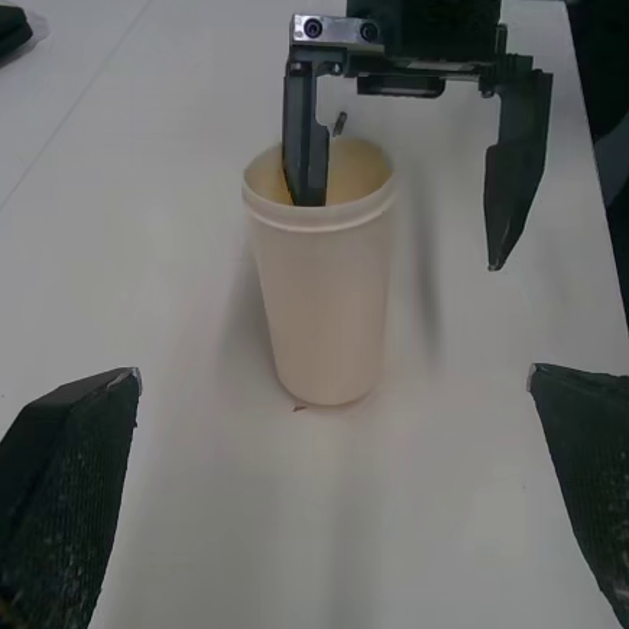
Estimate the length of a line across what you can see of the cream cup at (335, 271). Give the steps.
Real size ~ 5.2 cm
Opposite edges: (259, 278), (390, 267)
Apparent size = sqrt((390 - 259)**2 + (278 - 267)**2) = 131 px
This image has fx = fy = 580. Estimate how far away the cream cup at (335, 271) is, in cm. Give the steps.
Depth = focal length * real size / apparent size = 580 * 5.2 / 131 = 23.0 cm
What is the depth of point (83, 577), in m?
0.073
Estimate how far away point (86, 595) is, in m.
0.075
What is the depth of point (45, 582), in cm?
6.4
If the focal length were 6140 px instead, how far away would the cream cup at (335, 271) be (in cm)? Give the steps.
Depth = focal length * real size / apparent size = 6140 * 5.2 / 131 = 243.7 cm
